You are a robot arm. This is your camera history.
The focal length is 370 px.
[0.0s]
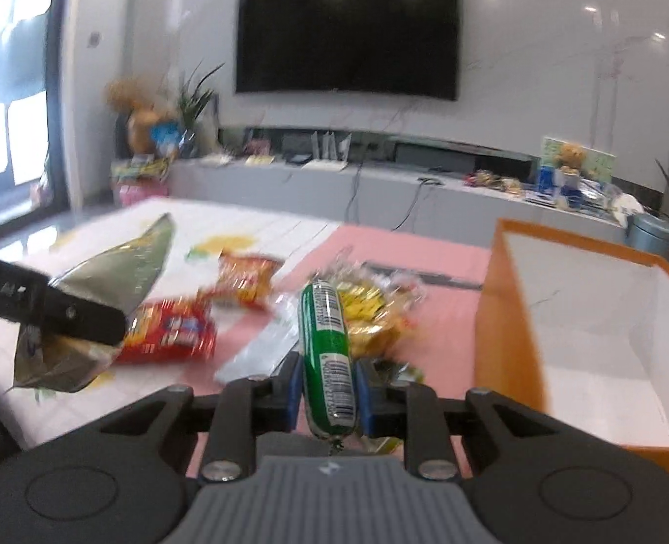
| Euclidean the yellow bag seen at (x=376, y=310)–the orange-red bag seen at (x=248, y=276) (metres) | 0.156 |
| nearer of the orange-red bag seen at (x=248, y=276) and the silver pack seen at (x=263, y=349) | silver pack |
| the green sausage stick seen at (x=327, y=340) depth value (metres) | 0.139 |
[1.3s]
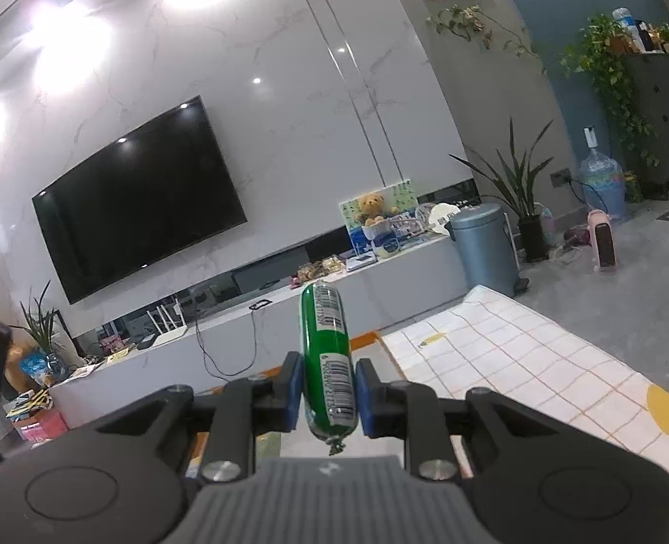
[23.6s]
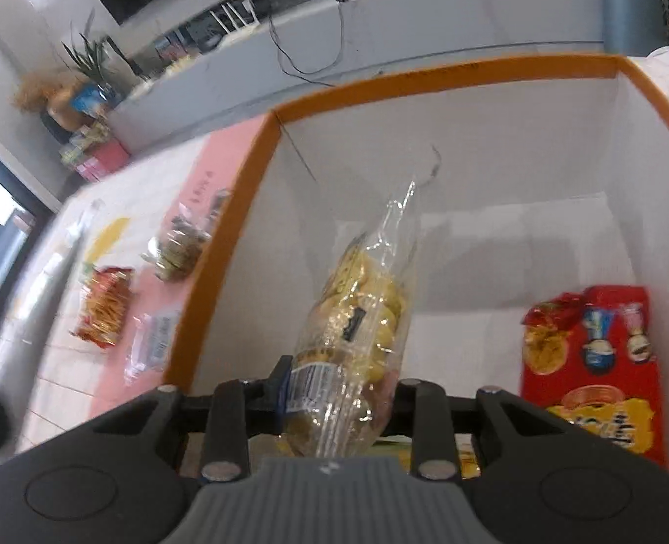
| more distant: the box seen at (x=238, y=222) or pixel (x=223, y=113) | pixel (x=223, y=113) |
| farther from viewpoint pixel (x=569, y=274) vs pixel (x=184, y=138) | pixel (x=184, y=138) |
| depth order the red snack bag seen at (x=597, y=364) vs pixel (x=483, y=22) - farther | pixel (x=483, y=22) |
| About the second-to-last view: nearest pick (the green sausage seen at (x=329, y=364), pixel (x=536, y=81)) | green sausage seen at (x=329, y=364) |
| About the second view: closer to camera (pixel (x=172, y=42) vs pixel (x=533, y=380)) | pixel (x=533, y=380) |
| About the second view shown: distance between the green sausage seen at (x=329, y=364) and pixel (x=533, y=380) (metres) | 0.366 |
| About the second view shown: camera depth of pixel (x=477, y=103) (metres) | 1.755 |
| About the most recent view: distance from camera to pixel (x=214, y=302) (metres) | 0.155 |
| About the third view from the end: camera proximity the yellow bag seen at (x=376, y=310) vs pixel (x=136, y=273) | pixel (x=136, y=273) |
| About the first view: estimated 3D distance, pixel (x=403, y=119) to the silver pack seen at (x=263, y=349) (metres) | 1.653 |
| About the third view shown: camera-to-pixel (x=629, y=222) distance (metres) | 0.160 |
